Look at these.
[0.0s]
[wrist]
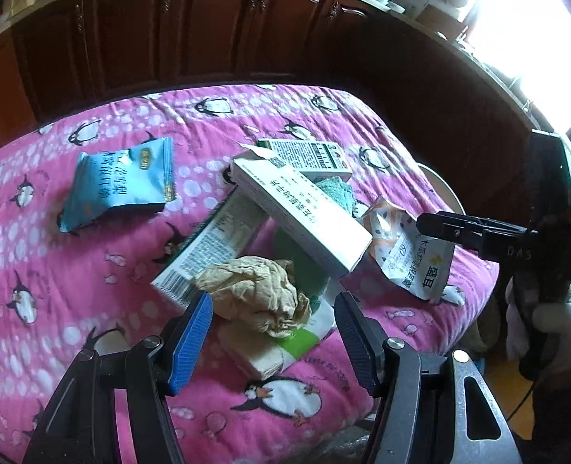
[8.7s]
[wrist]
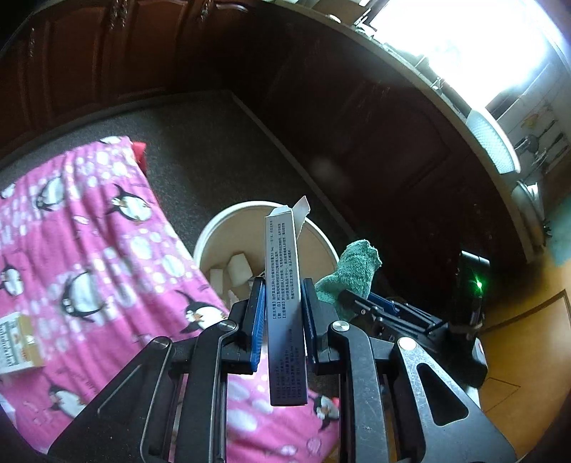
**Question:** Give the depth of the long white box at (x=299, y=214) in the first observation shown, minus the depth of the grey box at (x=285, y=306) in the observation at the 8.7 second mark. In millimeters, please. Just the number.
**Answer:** 55

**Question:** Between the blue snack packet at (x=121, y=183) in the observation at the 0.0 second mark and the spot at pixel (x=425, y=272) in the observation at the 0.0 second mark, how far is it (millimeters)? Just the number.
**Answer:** 297

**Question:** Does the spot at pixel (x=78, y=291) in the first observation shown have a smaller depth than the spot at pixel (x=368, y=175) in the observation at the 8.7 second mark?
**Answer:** yes

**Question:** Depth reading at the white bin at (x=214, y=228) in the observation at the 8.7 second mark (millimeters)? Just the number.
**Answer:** 330

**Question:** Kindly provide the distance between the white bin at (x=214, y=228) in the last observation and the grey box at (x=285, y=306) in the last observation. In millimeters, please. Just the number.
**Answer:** 254

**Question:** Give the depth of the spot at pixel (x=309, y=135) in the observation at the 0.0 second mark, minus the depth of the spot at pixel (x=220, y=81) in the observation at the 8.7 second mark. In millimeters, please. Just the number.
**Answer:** -813

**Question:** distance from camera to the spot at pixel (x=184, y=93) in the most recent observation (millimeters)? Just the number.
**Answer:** 1042

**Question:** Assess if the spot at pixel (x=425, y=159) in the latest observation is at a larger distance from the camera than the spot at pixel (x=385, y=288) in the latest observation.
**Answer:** no

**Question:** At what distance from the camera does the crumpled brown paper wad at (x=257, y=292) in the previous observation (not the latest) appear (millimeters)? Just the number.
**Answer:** 133

